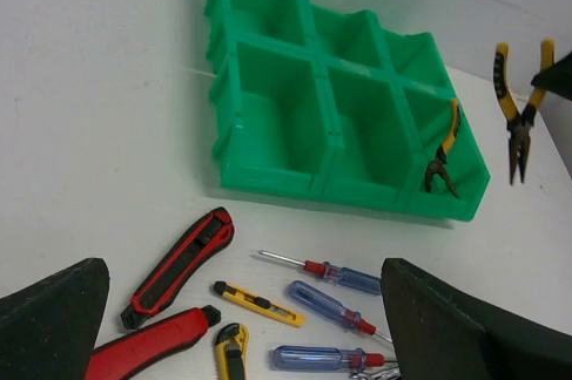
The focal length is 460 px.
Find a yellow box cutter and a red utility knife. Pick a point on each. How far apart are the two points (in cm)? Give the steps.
Yellow box cutter: at (236, 293), depth ≈ 44.9 cm
Red utility knife: at (213, 231), depth ≈ 45.9 cm
Offset across the image ≈ 6.5 cm
Depth offset = 45.9 - 44.9 = 1.0 cm
Straight-line distance = √(offset across the image² + depth offset²) = √(6.5² + 1.0²) = 6.6 cm
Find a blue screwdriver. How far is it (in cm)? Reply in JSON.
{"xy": [343, 276], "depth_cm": 50.4}
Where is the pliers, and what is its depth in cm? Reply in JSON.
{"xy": [520, 123], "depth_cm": 50.2}
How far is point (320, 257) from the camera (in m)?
0.52
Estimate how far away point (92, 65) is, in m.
0.52
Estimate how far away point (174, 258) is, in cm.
42.8
